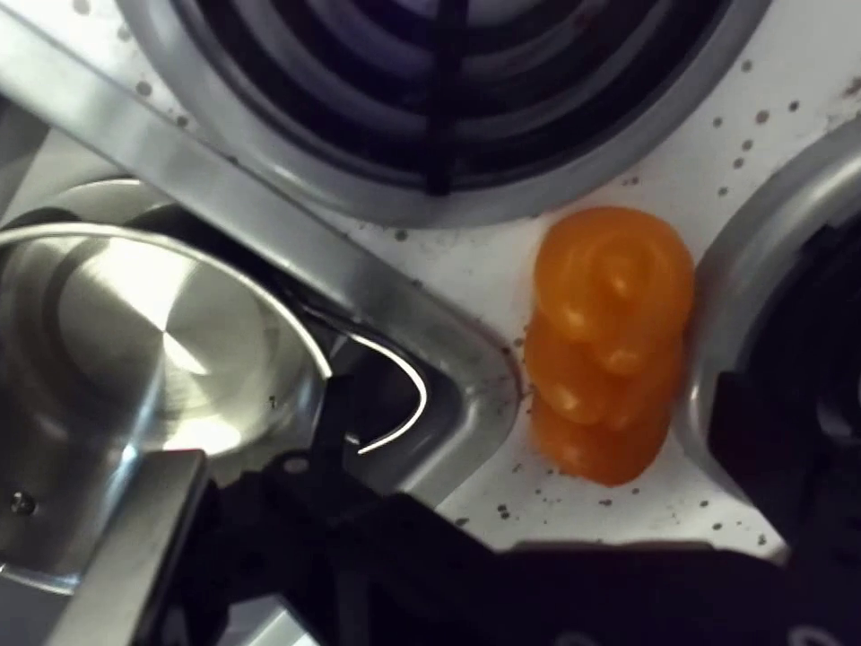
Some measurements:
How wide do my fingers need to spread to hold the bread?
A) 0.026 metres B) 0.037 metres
B)
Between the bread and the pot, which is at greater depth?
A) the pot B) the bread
A)
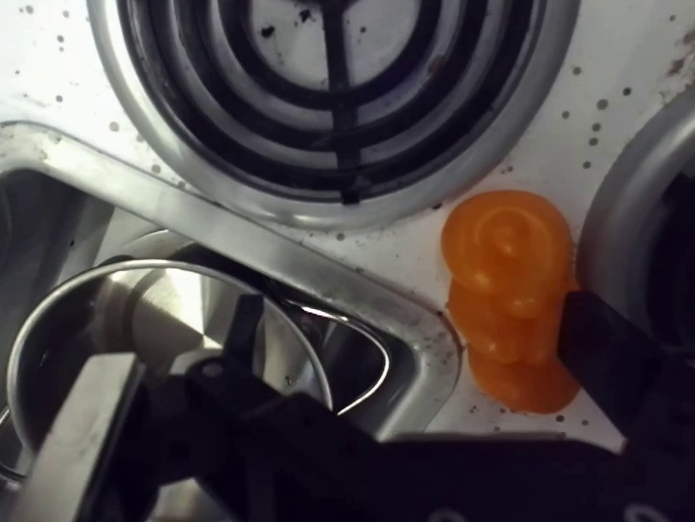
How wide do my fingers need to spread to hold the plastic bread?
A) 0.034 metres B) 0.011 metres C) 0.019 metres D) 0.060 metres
A)
